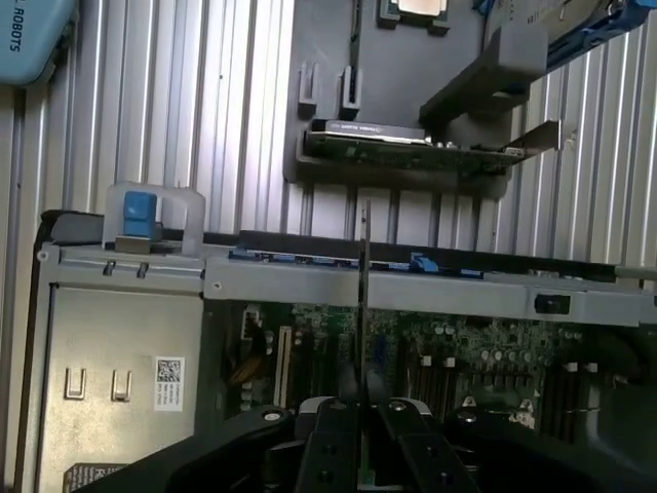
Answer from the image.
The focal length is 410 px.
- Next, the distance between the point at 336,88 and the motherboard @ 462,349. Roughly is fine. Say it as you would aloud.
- Twenty-six centimetres
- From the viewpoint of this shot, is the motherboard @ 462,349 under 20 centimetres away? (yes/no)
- No
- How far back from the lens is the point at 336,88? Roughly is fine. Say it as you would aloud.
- Thirty-five centimetres
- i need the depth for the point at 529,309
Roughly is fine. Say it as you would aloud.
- Twenty centimetres
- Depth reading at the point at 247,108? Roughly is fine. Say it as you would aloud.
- Thirty-five centimetres
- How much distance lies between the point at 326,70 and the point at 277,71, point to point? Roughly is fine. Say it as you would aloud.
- Four centimetres
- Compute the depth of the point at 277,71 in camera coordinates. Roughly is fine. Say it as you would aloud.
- Thirty-five centimetres
